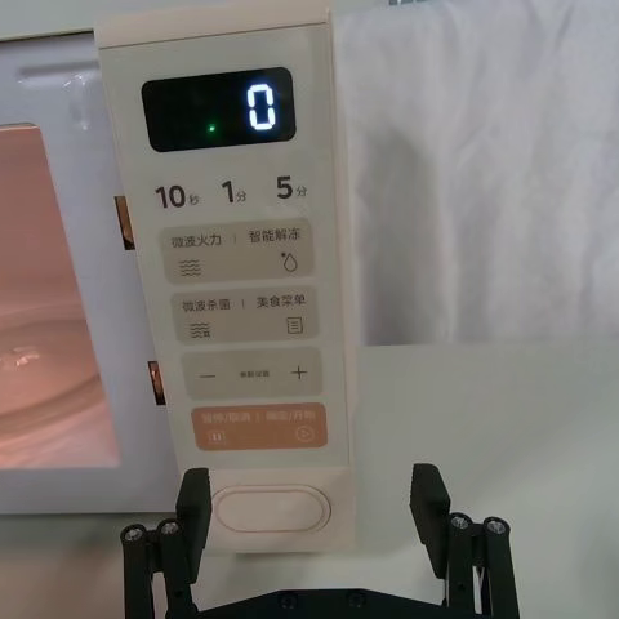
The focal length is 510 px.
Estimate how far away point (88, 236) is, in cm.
19.7
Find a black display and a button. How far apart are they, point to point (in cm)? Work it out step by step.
Black display: pixel (234, 108), depth ≈ 17.5 cm
Button: pixel (289, 508), depth ≈ 23.9 cm
Offset across the image ≈ 16.4 cm
Depth offset = 23.9 − 17.5 = 6.4 cm
Total distance = √(offset across the image² + depth offset²) = √(16.4² + 6.4²) = 17.6 cm
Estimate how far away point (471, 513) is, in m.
0.285
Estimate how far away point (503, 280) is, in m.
0.534
